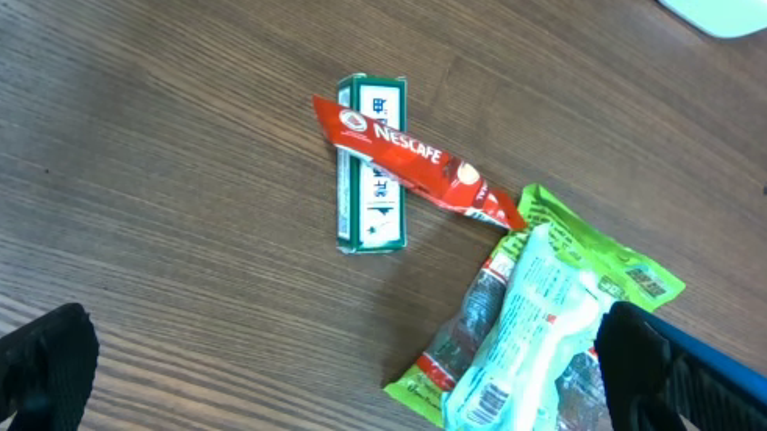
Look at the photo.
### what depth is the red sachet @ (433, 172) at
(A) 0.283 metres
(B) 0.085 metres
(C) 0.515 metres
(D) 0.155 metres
A

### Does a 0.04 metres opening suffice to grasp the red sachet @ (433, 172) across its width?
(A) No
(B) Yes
B

